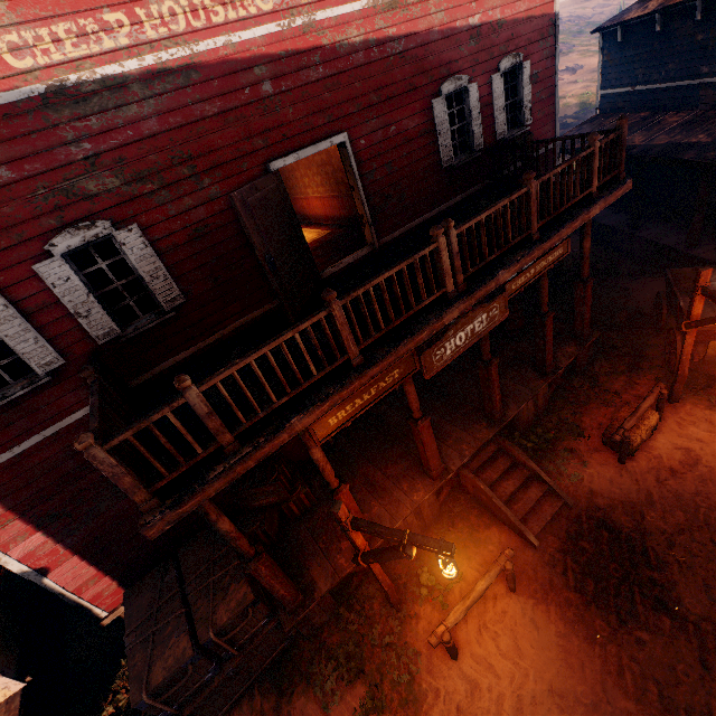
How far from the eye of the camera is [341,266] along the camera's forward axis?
7859 millimetres

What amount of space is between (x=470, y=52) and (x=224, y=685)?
13374mm

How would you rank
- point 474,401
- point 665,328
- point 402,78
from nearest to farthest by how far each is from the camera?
1. point 402,78
2. point 474,401
3. point 665,328

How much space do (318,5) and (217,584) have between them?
10.1 metres

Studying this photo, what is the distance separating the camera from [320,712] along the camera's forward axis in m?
5.91

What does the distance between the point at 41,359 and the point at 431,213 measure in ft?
26.9

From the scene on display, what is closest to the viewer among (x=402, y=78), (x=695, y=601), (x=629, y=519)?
(x=695, y=601)

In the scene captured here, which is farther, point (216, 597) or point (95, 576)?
point (95, 576)

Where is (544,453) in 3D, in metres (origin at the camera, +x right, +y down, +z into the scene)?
(4.33, 2.23, 8.33)

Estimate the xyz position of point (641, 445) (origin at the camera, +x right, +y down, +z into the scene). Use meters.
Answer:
(6.18, 1.91, 7.80)

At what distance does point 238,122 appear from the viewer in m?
5.92

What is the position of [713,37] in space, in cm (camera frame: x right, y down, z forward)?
(1029, -929, 1038)

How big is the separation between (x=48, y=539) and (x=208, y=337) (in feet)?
14.7

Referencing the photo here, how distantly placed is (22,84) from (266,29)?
11.5 ft

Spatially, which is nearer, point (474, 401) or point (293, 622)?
point (293, 622)

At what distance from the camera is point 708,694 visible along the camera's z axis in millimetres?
4836

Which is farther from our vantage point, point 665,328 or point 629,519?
point 665,328

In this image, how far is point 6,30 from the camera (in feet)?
14.1

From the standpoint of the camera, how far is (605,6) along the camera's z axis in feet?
213

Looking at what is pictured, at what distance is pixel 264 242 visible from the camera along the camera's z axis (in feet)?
18.9

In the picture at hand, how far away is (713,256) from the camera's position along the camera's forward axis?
10539 millimetres

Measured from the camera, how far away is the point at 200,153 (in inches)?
226

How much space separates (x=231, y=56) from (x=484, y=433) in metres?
8.42
